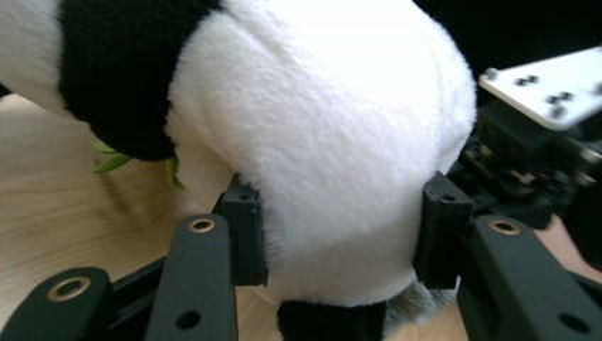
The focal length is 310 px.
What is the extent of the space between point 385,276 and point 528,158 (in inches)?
5.31

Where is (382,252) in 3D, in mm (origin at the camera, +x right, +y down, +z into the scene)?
(22, 22, 83)

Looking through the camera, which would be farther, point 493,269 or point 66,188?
point 66,188

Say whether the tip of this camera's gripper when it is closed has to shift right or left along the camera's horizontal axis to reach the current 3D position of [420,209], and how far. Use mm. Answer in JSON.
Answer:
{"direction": "right", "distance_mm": 22}

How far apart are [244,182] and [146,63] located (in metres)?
0.04

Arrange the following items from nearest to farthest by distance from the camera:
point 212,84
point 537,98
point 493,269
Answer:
1. point 493,269
2. point 212,84
3. point 537,98

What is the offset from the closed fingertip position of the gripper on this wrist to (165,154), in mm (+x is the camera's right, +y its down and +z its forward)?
(-60, -8, 2)

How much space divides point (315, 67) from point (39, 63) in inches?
3.57

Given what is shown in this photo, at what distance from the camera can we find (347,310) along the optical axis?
9.1cm

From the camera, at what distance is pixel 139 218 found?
17.5 centimetres

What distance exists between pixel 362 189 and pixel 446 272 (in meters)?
0.03

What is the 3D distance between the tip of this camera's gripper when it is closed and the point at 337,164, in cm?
3.5

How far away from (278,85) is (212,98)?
0.061 feet

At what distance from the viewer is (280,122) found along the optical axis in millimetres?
77

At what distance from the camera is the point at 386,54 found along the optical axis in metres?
0.09

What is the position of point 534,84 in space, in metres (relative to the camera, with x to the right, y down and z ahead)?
(0.128, -0.047, 0.168)

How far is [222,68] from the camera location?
7.9 cm

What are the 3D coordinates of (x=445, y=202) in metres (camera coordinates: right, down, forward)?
(0.035, 0.008, 0.074)

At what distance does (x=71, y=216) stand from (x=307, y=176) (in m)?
0.14

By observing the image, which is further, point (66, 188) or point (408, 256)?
point (66, 188)

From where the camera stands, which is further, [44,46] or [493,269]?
[44,46]

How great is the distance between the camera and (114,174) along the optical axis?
0.18 metres

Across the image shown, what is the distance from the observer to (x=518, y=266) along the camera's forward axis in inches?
2.27

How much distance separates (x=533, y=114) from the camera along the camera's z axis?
0.16 m

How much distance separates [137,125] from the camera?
99mm

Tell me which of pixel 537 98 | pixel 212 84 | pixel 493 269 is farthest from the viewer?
pixel 537 98

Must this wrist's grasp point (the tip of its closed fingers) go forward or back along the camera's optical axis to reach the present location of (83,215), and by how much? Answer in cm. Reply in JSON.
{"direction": "forward", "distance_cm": 4.9}
